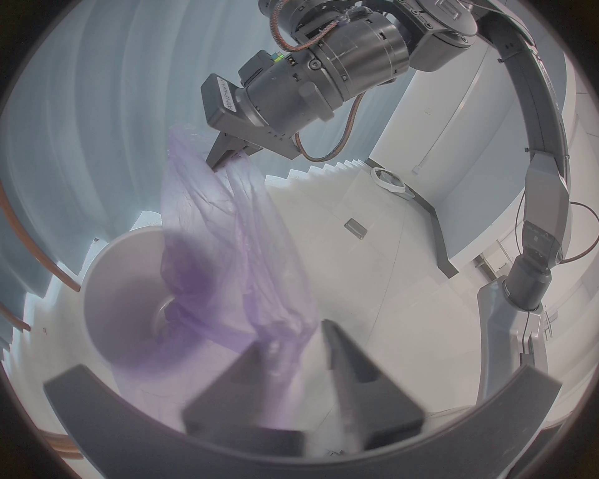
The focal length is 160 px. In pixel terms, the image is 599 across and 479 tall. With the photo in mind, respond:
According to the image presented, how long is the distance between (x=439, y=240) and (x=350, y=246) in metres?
1.046

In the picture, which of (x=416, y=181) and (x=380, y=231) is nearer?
(x=380, y=231)

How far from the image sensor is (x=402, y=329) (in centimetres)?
51.6

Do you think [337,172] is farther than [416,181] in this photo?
No

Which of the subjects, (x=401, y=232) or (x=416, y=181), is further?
(x=416, y=181)

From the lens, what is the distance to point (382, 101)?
98.8cm

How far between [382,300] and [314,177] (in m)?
0.838

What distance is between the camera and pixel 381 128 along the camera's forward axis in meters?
1.440

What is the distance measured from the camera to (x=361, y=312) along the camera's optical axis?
0.510 m

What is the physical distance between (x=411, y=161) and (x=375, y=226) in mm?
1362

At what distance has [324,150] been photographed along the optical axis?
0.972 metres

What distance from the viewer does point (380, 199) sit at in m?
1.240

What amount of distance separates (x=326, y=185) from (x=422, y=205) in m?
1.529

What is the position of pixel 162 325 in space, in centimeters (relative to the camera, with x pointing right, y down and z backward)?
(-33.3, 20.9, -29.2)

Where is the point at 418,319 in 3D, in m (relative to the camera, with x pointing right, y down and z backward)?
(0.529, 0.354, -0.573)

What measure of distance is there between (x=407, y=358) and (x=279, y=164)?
38.42 inches

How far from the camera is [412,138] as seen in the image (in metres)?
1.411

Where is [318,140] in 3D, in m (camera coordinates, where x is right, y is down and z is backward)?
(0.112, -0.567, -0.842)

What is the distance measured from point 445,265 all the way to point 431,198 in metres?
1.172

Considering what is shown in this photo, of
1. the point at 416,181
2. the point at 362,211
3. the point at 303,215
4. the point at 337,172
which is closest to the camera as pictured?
the point at 303,215

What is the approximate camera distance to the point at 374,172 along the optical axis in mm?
1572

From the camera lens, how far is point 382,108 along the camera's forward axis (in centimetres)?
107.4

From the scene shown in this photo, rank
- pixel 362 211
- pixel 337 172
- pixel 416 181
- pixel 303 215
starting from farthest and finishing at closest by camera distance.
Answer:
pixel 416 181 → pixel 337 172 → pixel 362 211 → pixel 303 215
